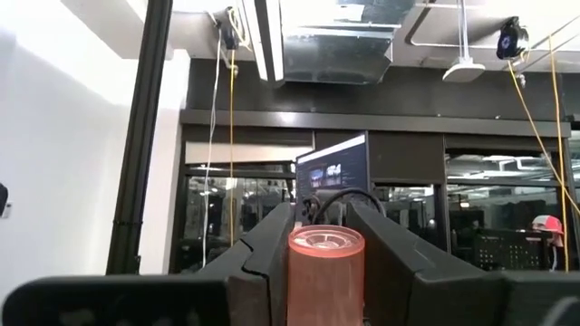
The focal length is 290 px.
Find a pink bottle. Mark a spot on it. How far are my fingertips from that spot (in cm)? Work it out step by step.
Where the fingertips would meet: pixel (324, 212), depth ≈ 10.9 cm
Pink bottle: pixel (327, 245), depth ≈ 8.4 cm
Forward = object depth - fingertip depth = 8.4 - 10.9 = -2.5 cm
Right of the fingertips ≈ -0.2 cm
Down from the fingertips ≈ 0.5 cm
Total distance = sqrt(forward^2 + right^2 + down^2) = sqrt((-2.5)^2 + (-0.2)^2 + 0.5^2) = 2.6 cm
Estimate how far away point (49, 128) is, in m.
2.476
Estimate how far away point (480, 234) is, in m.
1.856
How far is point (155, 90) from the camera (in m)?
0.545
